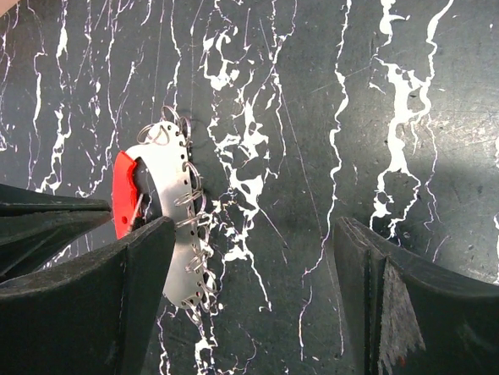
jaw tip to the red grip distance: 18 centimetres
